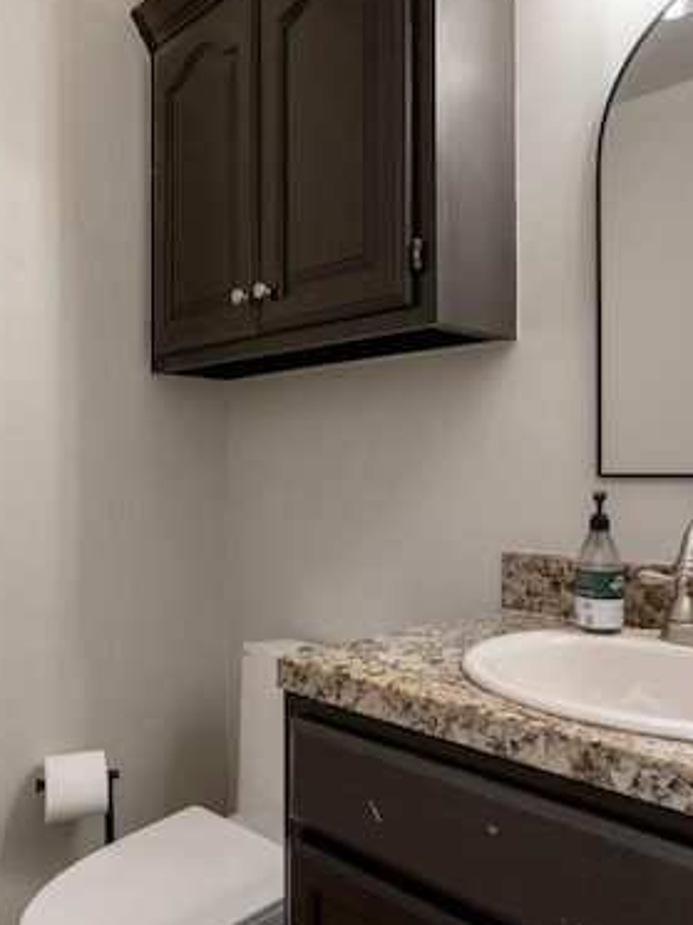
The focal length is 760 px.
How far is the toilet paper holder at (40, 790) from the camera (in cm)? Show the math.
Opposite edges: (36, 778), (120, 778)
Actual span ≈ 18.7 cm
Span in the image = 120 - 36 = 84 px
Distance from the camera = focal length * actual span / span in the image = 760 * 18.7 / 84 = 169.2 cm
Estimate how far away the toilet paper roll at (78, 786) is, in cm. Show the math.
Opposite edges: (75, 752), (75, 819)
Actual span ≈ 14.3 cm
Span in the image = 819 - 752 = 67 px
Distance from the camera = focal length * actual span / span in the image = 760 * 14.3 / 67 = 162.2 cm
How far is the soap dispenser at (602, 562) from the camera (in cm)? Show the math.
Opposite edges: (599, 490), (599, 633)
Actual span ≈ 21.3 cm
Span in the image = 633 - 490 = 143 px
Distance from the camera = focal length * actual span / span in the image = 760 * 21.3 / 143 = 113.2 cm
